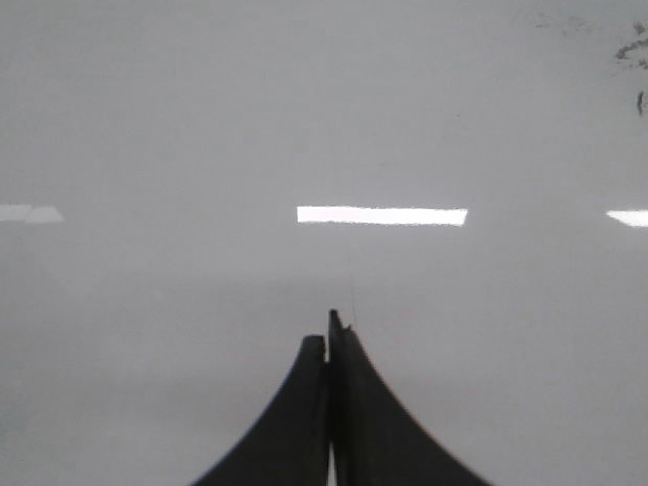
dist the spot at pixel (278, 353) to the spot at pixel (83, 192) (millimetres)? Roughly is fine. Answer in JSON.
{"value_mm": 158}

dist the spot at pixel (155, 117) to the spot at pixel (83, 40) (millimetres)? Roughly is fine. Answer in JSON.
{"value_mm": 67}

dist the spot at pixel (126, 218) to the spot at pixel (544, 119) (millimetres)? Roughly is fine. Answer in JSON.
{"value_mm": 267}

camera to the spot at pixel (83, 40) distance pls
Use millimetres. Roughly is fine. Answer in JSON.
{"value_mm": 323}

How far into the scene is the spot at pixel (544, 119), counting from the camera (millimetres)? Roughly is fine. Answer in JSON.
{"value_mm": 320}

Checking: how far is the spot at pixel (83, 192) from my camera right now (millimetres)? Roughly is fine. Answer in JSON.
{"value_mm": 322}

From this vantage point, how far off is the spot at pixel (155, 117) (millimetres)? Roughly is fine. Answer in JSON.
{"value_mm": 321}

